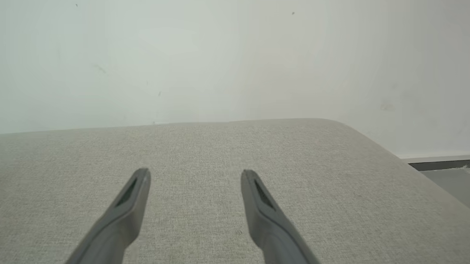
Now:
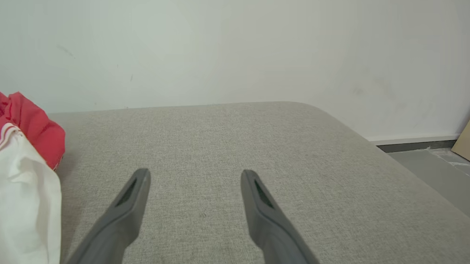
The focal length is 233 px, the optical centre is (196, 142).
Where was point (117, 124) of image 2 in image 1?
[150, 139]
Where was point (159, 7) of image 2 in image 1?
[187, 28]
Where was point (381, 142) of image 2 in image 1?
[413, 160]
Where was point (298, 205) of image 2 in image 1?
[334, 225]
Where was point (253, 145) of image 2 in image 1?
[284, 163]
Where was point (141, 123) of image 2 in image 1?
[172, 139]
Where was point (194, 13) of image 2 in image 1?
[221, 33]
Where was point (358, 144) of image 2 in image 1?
[392, 164]
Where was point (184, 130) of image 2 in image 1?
[215, 147]
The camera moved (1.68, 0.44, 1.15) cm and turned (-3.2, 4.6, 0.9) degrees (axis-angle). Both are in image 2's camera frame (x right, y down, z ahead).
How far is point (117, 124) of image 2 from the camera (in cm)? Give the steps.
In image 1: (150, 139)
Lens distortion: small
Corrected for the turn = (150, 139) rotated by (3.2, -4.6, -0.9) degrees = (130, 127)
Parallax in x = 130 - 117 = 13 px
Pixels from centre = 130 - 196 = -66 px
Depth = (focal length * move right - pixels from centre * move ahead) / parallax = (233 * 1.68 - (-66) * 1.15) / 13 = (391.44 - (-75.9)) / 13 = 467.34 / 13 = 35.9 cm
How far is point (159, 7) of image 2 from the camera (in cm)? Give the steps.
In image 1: (187, 28)
Lens distortion: small
Corrected for the turn = (187, 28) rotated by (3.2, -4.6, -0.9) degrees = (166, 11)
Parallax in x = 166 - 159 = 7 px, too small to triangulate
Depth by eye: about 55.8 cm
